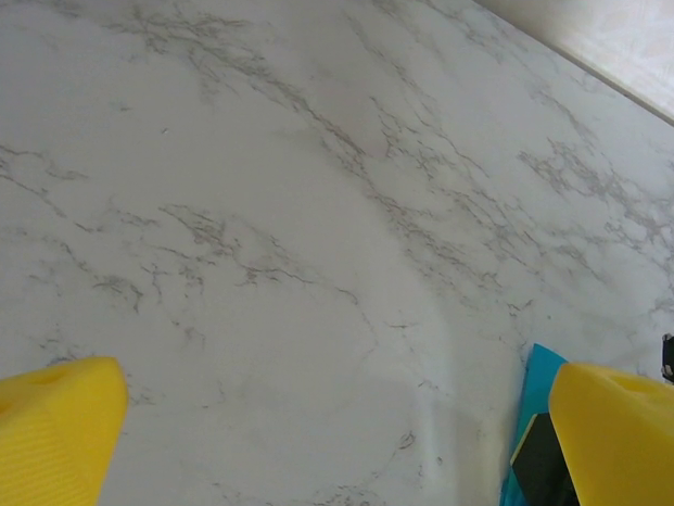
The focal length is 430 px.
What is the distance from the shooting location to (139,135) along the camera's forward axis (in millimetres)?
251

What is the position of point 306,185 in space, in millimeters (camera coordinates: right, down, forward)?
(-21, -46, 289)

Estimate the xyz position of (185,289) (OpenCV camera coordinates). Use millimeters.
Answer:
(-85, 20, 236)

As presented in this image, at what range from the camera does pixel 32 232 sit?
21.3cm

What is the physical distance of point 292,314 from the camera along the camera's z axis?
257 millimetres

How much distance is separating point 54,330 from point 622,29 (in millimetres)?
574

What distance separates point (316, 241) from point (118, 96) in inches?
5.87

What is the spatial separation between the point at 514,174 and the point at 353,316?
0.21 meters

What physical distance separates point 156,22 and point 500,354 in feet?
1.09

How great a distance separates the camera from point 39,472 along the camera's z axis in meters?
0.07

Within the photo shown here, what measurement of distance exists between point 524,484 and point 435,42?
14.15 inches

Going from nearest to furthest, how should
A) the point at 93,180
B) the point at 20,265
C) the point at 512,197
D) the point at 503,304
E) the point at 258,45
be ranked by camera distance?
the point at 20,265 → the point at 93,180 → the point at 258,45 → the point at 503,304 → the point at 512,197

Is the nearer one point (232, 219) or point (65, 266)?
point (65, 266)

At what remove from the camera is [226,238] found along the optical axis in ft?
0.83

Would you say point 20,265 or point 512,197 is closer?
point 20,265

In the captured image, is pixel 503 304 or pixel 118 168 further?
pixel 503 304

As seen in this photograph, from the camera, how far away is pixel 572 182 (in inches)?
16.29

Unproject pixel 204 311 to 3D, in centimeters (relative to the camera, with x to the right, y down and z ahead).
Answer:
(-7.4, 3.2, 23.7)

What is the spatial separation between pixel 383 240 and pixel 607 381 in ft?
0.74

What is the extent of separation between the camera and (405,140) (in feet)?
1.11

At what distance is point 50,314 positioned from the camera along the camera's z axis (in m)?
0.21

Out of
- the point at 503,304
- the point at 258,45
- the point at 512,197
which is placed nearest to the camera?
the point at 258,45

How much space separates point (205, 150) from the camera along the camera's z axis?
0.871 feet
